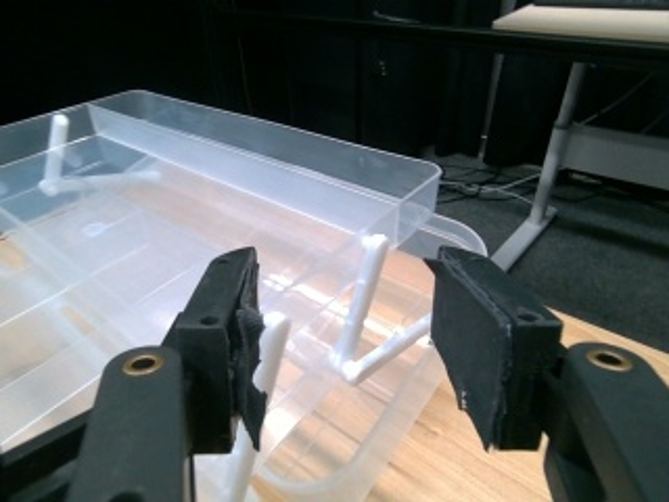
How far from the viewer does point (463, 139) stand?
2128 mm

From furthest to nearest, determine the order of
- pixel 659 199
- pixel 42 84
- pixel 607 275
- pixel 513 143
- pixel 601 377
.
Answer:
pixel 513 143 → pixel 659 199 → pixel 607 275 → pixel 42 84 → pixel 601 377

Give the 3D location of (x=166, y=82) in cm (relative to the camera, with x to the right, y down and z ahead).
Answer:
(-51.6, -51.6, 136.0)

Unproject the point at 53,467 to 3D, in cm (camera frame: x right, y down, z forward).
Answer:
(-3.9, 3.0, 6.0)

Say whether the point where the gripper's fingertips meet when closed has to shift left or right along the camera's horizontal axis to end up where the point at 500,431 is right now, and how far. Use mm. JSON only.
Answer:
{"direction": "right", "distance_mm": 25}

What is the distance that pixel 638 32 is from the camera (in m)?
0.920

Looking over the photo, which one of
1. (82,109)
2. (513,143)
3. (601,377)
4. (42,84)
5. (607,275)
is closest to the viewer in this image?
(601,377)

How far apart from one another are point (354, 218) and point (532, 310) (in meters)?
0.170

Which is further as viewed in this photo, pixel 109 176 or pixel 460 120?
pixel 460 120

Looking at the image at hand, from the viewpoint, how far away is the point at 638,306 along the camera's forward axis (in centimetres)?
136.0

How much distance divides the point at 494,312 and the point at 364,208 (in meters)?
0.162

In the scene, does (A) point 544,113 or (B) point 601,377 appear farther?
(A) point 544,113

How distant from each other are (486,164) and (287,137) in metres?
1.992

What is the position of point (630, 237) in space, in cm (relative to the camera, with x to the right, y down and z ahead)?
(102.2, -4.7, 162.6)

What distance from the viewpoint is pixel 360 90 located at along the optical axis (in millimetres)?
1499

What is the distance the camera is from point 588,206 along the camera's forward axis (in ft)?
5.894

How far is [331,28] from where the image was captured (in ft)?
3.910

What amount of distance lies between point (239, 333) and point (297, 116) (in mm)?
1650

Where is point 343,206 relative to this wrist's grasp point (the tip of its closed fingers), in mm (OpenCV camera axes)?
(2, -31, 132)

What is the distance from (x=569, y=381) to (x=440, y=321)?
0.035 m

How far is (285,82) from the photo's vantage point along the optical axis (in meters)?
1.570

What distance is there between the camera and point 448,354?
96 millimetres

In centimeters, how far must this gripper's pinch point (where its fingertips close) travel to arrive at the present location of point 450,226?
20.1

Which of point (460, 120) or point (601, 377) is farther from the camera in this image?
point (460, 120)

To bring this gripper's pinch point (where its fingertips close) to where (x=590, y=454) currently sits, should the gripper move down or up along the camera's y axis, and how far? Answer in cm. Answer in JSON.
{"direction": "down", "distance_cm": 2.0}

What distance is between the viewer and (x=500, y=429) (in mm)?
77

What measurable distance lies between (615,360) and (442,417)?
296mm
